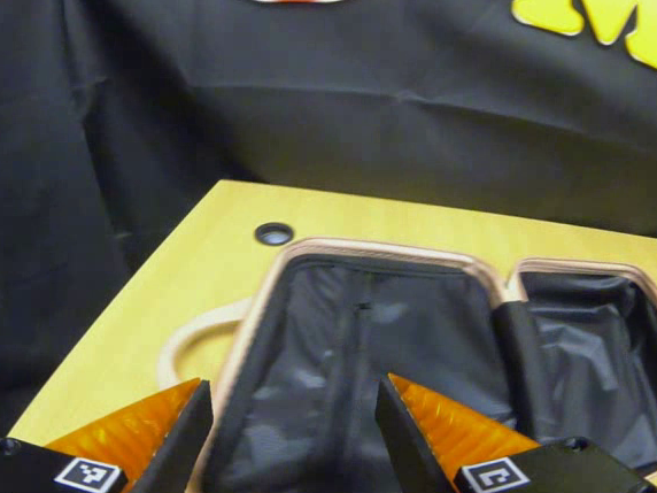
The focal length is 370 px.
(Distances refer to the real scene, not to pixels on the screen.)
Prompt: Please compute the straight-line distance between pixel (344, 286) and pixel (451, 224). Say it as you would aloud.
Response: Twenty-seven centimetres

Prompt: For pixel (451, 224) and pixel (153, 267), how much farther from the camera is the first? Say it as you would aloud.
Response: Thirteen centimetres

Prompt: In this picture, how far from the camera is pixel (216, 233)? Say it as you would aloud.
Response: Forty-five centimetres

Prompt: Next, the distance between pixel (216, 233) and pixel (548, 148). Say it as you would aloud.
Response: Fifty-one centimetres

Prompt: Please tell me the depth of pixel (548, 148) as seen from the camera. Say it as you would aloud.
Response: Forty-seven centimetres

